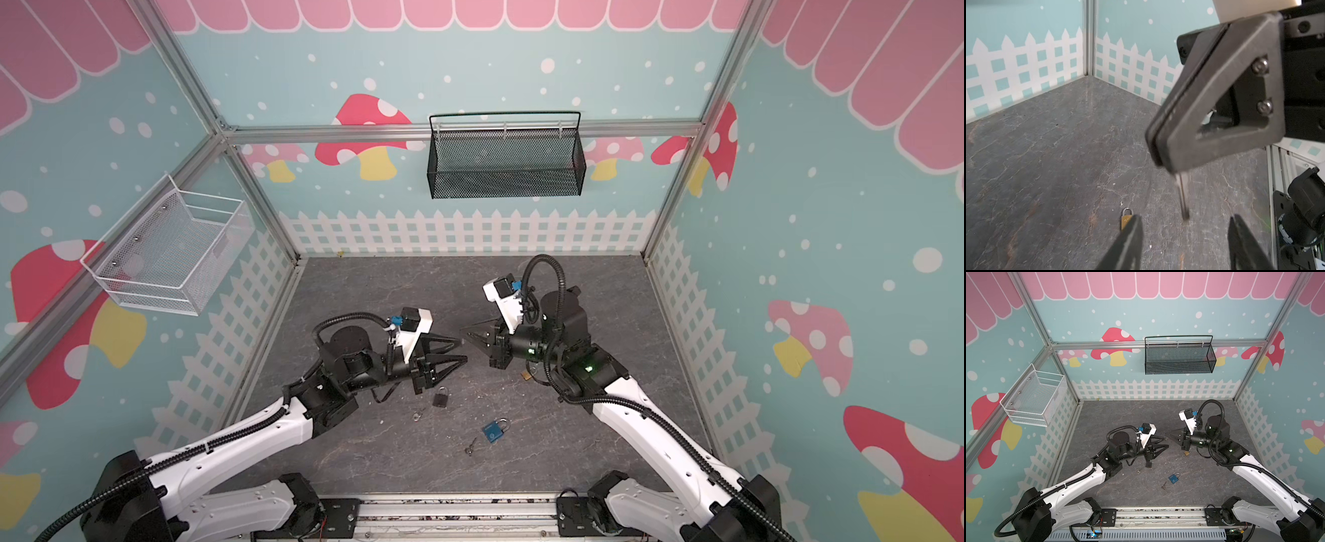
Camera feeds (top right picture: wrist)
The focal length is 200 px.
Would you say pixel (1159, 92) sits under 30 cm away from the camera? (Y/N)
=> N
which one is more distant pixel (1039, 210) or pixel (1112, 267)
=> pixel (1039, 210)
Depth of pixel (1200, 266) from the viewer? Measure in cm. Round it.
=> 35
How far apart are pixel (998, 200) and pixel (1200, 266) in real space, point to point? Measure in cm. Round it.
=> 36
What's the depth to pixel (998, 200)? Measure in cm. Round it.
=> 42
